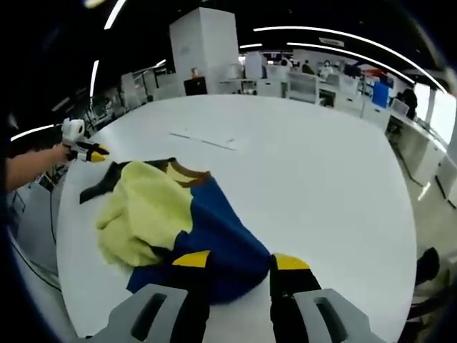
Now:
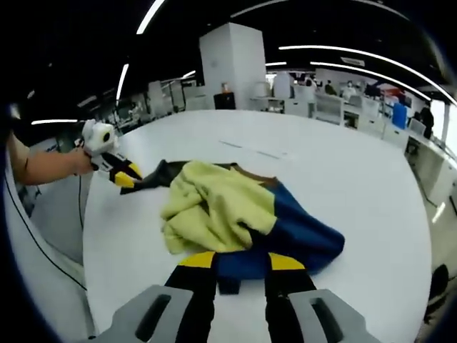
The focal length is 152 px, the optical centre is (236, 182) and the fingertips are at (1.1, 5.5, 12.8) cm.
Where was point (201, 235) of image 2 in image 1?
[119, 247]
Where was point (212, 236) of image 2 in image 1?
[129, 249]
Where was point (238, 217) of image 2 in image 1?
[134, 233]
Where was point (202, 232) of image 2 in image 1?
[122, 244]
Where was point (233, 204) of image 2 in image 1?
[134, 216]
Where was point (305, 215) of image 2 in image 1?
[223, 222]
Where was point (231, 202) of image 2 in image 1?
[133, 214]
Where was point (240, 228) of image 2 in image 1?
[140, 243]
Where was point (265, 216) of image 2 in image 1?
[167, 229]
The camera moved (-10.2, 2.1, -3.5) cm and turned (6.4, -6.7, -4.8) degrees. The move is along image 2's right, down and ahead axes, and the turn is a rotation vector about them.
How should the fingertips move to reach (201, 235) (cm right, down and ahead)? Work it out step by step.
In image 1: (119, 247)
Lens distortion: too large to triangulate
Estimated depth ≈ 18.8 cm
Right of the camera ≈ -4.6 cm
Down from the camera ≈ 7.0 cm
From the fingertips = (right, down, depth) − fingertips = (-4.6, 7.0, 18.8) − (1.1, 5.5, 12.8) = (-5.7, 1.5, 6.0) cm
Between the fingers? no
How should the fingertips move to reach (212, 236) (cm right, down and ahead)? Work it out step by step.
In image 1: (129, 249)
Lens distortion: too large to triangulate
Estimated depth ≈ 19.1 cm
Right of the camera ≈ -3.1 cm
Down from the camera ≈ 7.2 cm
From the fingertips = (right, down, depth) − fingertips = (-3.1, 7.2, 19.1) − (1.1, 5.5, 12.8) = (-4.2, 1.7, 6.3) cm
Between the fingers? no
